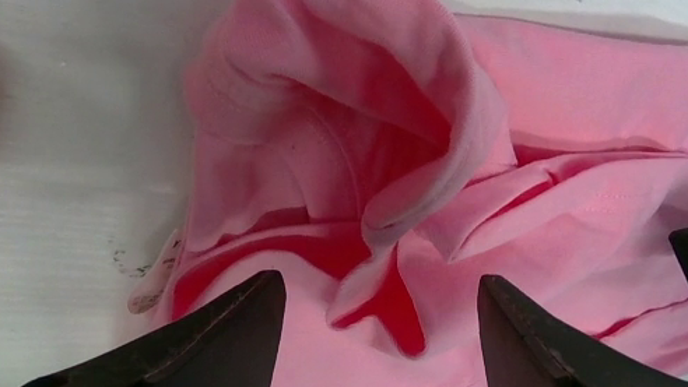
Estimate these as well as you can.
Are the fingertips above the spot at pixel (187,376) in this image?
Yes.
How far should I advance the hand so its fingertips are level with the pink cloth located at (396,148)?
Around 4.9 cm.
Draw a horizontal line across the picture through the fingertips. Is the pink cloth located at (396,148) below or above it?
Above.
